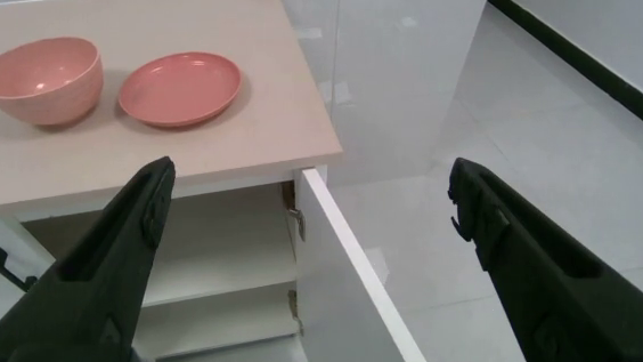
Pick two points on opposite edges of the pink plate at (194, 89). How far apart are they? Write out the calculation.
Real size ≈ 16.6 cm
Edge pixels: (121, 89), (238, 89)
Size in the image = 238 - 121 = 117 px
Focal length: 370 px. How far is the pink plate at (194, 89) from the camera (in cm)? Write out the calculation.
Distance from the camera = focal length · real size / size in the image = 370 · 16.6 / 117 = 52.5 cm
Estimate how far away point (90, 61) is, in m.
0.514
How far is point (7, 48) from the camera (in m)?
0.662
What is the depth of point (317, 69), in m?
1.058
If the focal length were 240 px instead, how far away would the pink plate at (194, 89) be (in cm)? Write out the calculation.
Distance from the camera = focal length · real size / size in the image = 240 · 16.6 / 117 = 34.1 cm
